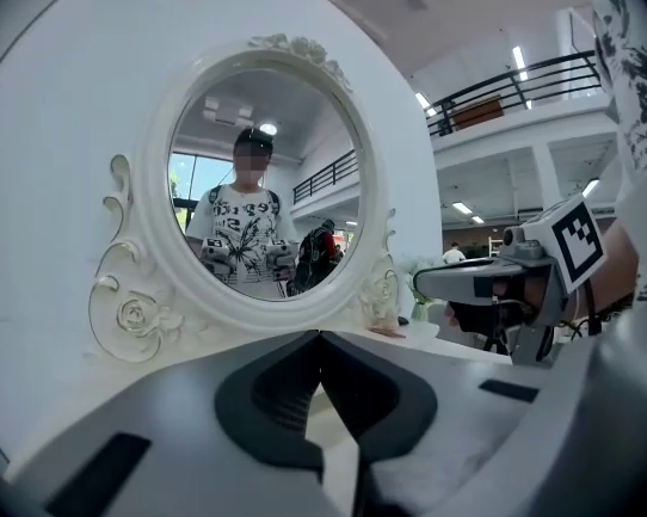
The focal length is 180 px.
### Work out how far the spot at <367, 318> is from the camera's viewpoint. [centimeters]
45.1 cm

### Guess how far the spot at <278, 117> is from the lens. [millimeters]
338 mm

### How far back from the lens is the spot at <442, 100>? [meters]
2.220 m

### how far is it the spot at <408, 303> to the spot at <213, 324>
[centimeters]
56.7 cm

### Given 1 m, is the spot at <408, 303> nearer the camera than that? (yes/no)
Yes

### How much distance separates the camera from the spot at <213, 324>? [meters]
0.258 m

